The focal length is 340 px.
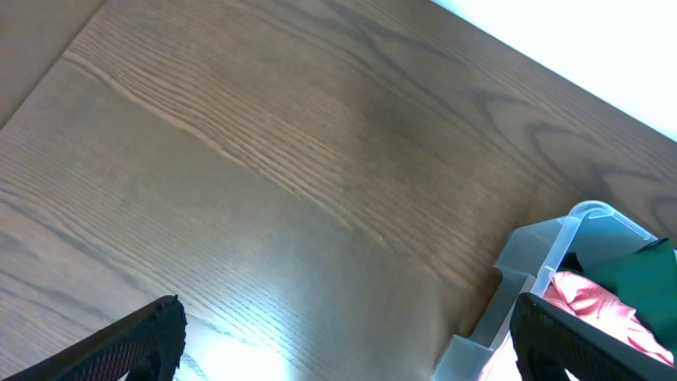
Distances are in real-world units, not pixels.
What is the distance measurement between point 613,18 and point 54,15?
706 millimetres

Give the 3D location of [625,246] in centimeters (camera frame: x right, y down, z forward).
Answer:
(31.3, 6.0, 37.0)

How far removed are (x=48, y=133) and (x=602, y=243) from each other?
0.69 metres

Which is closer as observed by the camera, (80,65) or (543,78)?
(80,65)

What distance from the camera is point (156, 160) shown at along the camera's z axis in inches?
17.48

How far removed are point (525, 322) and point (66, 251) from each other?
20.17 inches

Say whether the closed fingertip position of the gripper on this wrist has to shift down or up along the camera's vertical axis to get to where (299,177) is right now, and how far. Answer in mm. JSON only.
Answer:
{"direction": "up", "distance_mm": 52}

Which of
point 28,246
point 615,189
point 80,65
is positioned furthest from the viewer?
point 615,189

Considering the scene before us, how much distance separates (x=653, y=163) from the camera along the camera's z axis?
19.86 inches

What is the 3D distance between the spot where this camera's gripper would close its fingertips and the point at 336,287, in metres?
0.36

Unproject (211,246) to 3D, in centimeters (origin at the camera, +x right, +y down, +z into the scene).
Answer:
(-16.3, 7.0, 43.5)

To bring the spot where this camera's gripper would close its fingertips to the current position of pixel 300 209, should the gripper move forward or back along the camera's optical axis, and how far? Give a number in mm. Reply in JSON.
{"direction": "forward", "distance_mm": 356}

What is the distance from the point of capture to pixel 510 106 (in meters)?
0.50

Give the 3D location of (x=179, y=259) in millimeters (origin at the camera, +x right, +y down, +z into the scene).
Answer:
(-201, 87, 430)

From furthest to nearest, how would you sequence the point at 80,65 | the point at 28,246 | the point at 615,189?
1. the point at 615,189
2. the point at 80,65
3. the point at 28,246

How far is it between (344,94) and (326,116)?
0.136 feet

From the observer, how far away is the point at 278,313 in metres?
0.43

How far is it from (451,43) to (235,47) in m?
0.31

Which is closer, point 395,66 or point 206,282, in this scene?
point 206,282

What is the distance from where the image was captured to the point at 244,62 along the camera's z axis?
472 mm

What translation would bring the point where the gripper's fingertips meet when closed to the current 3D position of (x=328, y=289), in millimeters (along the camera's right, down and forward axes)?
(-13, 93, 345)

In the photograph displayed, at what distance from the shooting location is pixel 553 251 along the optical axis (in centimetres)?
33.6

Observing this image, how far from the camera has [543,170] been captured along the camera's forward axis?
19.24 inches

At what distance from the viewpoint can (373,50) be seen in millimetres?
491

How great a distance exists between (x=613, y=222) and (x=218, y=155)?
46.2 cm

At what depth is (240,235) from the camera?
440 millimetres
